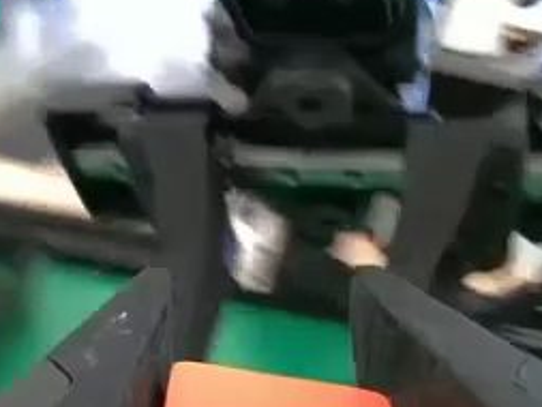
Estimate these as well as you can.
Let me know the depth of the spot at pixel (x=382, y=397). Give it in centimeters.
Roughly 9 centimeters
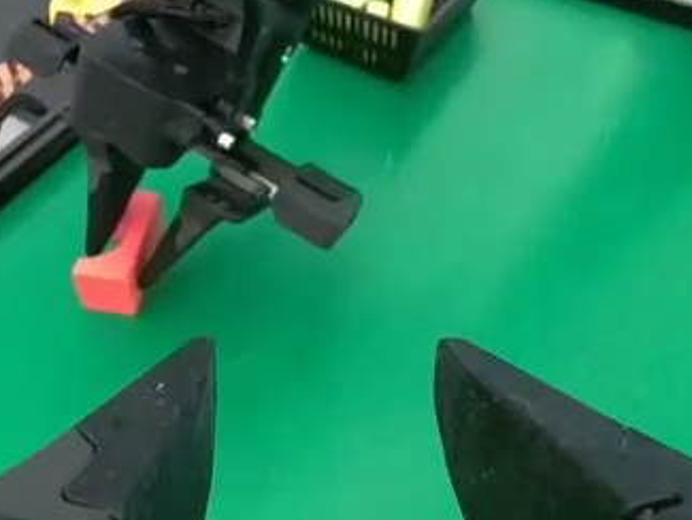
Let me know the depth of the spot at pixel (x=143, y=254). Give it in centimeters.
Roughly 35 centimeters
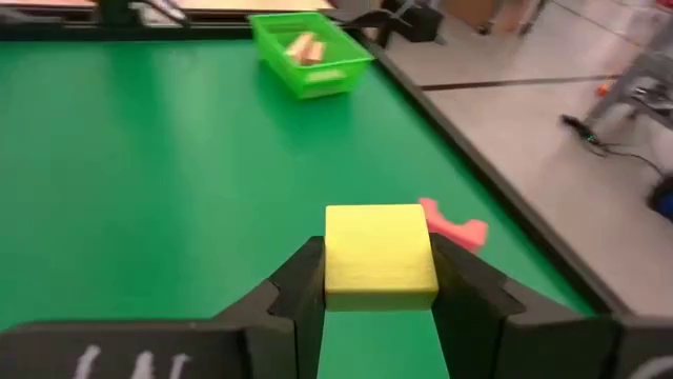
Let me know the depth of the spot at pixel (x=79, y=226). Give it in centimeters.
Roughly 27 centimeters
